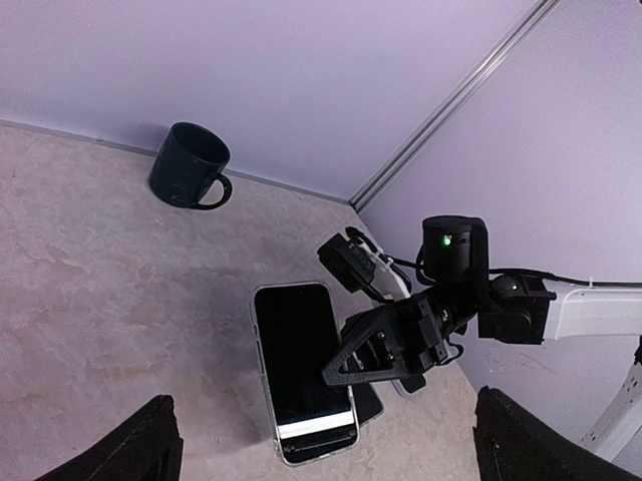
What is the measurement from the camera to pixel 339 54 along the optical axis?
55.2 centimetres

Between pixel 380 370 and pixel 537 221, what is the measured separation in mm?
571

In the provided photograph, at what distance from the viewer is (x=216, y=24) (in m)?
0.411

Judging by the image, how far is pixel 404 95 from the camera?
706 mm

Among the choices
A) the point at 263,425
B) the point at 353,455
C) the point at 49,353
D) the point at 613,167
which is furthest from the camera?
the point at 613,167

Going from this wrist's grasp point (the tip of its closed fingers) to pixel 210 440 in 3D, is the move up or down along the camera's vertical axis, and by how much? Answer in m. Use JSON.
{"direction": "down", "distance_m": 0.122}

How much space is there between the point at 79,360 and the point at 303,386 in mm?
188

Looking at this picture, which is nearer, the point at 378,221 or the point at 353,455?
the point at 353,455

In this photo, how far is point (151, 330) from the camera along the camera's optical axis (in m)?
0.303

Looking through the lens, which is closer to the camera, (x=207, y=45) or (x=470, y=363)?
(x=207, y=45)

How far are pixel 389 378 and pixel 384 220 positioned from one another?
0.654m

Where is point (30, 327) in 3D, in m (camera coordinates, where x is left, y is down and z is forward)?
(0.240, 0.071, 0.216)

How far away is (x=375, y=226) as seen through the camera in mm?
924

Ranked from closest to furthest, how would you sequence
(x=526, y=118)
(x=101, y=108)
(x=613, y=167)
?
1. (x=101, y=108)
2. (x=613, y=167)
3. (x=526, y=118)

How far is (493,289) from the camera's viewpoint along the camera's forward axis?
1.108 feet

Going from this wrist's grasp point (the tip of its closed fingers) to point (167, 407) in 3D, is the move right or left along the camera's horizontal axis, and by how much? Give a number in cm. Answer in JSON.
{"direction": "left", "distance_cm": 4.7}

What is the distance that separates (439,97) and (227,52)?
0.525 m

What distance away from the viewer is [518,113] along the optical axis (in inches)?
27.19

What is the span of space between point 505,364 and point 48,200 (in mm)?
848

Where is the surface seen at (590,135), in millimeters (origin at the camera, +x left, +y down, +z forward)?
(-570, -224, 581)

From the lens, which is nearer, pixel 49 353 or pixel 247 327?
pixel 49 353

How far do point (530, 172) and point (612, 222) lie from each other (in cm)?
21.4

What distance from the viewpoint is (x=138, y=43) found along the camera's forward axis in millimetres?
375

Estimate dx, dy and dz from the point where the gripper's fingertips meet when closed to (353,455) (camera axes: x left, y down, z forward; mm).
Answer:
(-34, 189, 252)

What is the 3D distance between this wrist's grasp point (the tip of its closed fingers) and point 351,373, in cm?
19.8

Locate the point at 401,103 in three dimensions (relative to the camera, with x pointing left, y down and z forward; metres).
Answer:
(-0.174, -0.301, 0.725)

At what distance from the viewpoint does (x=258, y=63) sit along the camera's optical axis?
1.630ft
